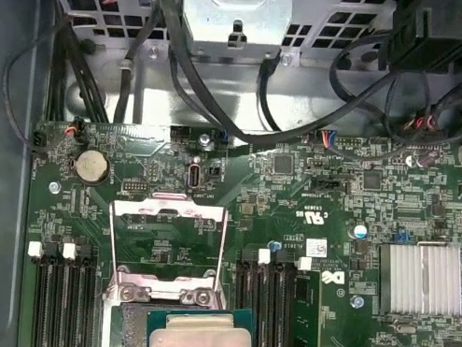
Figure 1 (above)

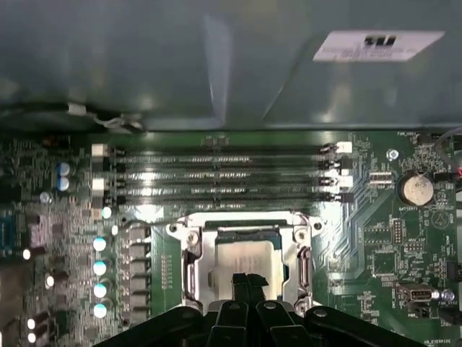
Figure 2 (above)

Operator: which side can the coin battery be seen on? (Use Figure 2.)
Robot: right
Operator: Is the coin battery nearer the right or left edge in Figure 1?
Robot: left
